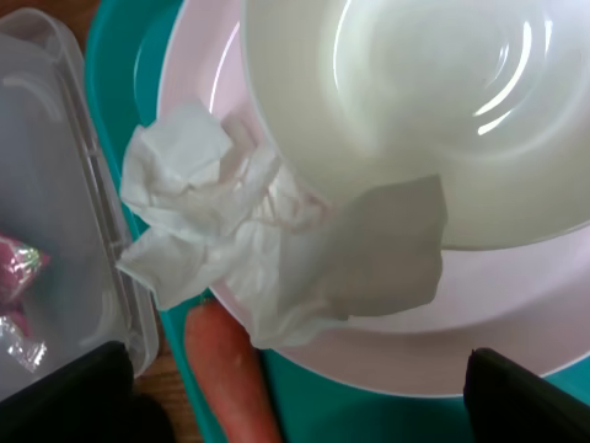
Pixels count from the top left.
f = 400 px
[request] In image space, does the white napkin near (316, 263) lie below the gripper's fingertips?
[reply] Nope.
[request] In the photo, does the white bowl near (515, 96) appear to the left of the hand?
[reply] Nope
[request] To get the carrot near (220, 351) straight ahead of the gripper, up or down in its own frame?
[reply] In the tool frame, pointing straight at the carrot near (220, 351) requires the gripper to move down.
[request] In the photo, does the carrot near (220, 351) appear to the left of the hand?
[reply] Yep
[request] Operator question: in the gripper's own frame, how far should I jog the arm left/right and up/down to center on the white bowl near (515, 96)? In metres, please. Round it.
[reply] The gripper should go 0.07 metres right and 0.05 metres up.
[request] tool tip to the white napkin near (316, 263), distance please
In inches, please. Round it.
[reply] The gap is 1 inch.
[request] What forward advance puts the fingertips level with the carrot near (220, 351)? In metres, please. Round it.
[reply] Roughly 0.06 metres.
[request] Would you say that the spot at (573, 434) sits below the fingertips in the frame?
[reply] Yep.
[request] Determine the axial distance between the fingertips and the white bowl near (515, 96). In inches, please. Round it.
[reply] The white bowl near (515, 96) is 3 inches ahead.
